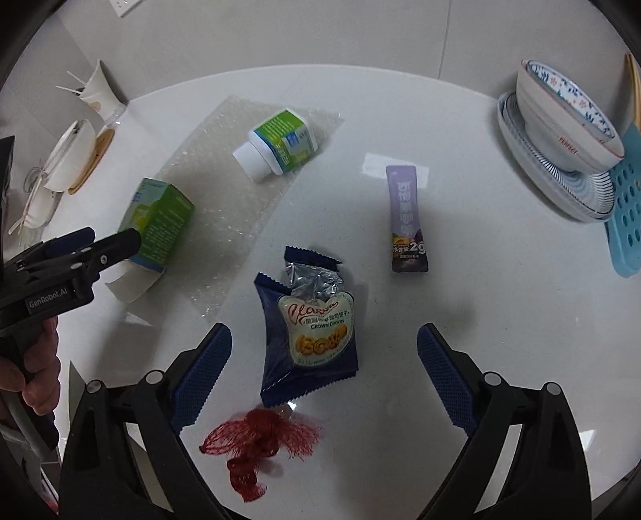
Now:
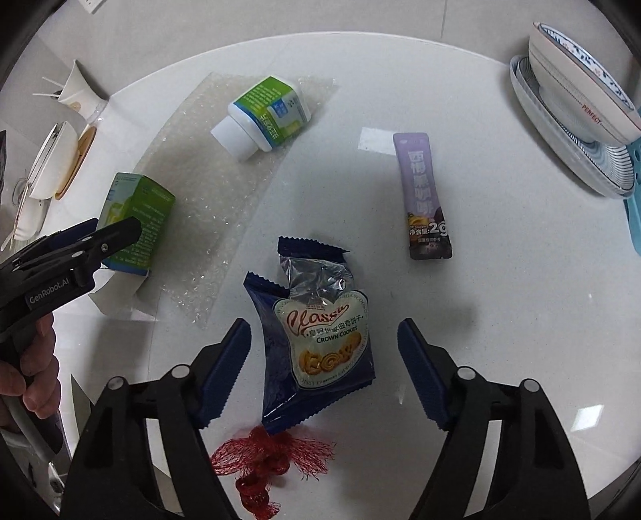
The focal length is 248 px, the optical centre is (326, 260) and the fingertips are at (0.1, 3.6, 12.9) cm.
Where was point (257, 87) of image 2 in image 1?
[274, 119]
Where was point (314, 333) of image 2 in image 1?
[309, 321]
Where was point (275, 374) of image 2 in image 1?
[274, 357]
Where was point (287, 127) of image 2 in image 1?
[297, 155]
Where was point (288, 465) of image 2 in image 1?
[278, 446]
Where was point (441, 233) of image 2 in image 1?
[420, 251]
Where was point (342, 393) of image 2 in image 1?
[329, 379]
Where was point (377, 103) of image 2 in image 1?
[376, 136]
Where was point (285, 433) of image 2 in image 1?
[278, 413]
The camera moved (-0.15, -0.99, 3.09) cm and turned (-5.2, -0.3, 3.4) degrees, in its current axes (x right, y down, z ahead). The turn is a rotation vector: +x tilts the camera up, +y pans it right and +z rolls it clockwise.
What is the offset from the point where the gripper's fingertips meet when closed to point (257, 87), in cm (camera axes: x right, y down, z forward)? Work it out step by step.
In image 1: (274, 119)
Lens distortion: too large to triangulate
Depth ≈ 14.2 cm
Right of the camera ≈ -5.0 cm
Down from the camera ≈ -12.5 cm
Offset = (right, down, depth) - fingertips = (-5.0, -12.5, 14.2) - (0.1, 3.6, 12.9) = (-5.1, -16.1, 1.3) cm
Is that point where the fingertips would close? no
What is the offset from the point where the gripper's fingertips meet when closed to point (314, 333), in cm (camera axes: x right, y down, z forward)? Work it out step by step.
In image 1: (309, 321)
Lens distortion: small
Without the rotation = (309, 321) rotated by (5.2, 0.3, -3.4) degrees = (314, 298)
Disparity in y = 298 - 333 = -35 px
Pixels from centre = 298 - 260 = 38 px
Depth = (focal length · move down - pixels from centre · move ahead) / disparity = (248 · (-0.99) - 38 · 3.09) / (-35) = (-245.52 - 117.42) / (-35) = -362.94 / (-35) = 10.4 cm
Right of the camera = (x - centre x) · depth / focal length = (314 - 326) · 10.4 / 248 = -0.5 cm
Down from the camera = (y - centre y) · depth / focal length = (333 - 260) · 10.4 / 248 = 3.1 cm
Offset = (right, down, depth) - fingertips = (-0.5, 3.1, 10.4) - (0.1, 3.6, 12.9) = (-0.6, -0.5, -2.5) cm
Is that point where the fingertips would close? maybe
